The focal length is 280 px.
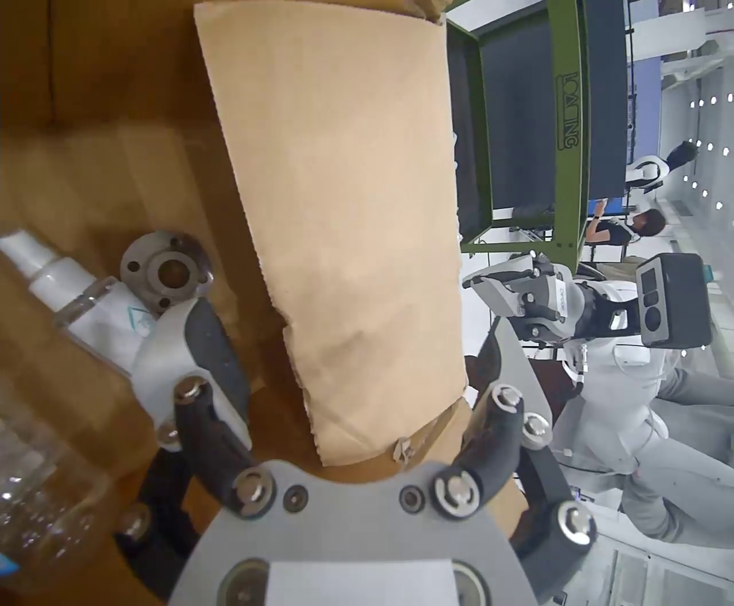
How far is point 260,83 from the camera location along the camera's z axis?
95 mm

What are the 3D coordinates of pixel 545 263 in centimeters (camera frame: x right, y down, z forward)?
(18.0, -4.0, 25.5)

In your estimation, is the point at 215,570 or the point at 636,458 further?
the point at 636,458

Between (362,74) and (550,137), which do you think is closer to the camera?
(362,74)

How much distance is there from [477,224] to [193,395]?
121.7 cm

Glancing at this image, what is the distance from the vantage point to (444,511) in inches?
2.20

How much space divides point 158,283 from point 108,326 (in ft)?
0.140

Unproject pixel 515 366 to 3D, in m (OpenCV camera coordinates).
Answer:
(0.054, 0.021, 0.092)

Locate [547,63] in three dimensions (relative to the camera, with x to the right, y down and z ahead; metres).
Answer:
(0.623, -0.790, 0.822)

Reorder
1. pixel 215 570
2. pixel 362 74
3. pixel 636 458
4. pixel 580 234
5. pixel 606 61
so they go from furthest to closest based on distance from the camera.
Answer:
pixel 606 61 → pixel 580 234 → pixel 636 458 → pixel 362 74 → pixel 215 570

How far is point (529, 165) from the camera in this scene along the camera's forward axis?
1.010 meters

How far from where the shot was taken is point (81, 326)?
0.132m

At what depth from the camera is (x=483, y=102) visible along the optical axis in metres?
0.956

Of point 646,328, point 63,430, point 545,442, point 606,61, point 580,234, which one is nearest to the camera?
point 545,442

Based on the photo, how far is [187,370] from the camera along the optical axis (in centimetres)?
8.1

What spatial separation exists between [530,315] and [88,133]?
1.143 feet

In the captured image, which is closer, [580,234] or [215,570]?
[215,570]

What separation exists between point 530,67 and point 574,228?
2.042ft

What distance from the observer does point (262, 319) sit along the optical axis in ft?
0.797

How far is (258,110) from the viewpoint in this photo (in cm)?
9.8

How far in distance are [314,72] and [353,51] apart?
0.066 feet

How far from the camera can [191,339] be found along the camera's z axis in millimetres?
87

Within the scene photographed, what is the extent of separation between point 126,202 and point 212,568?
0.203 m
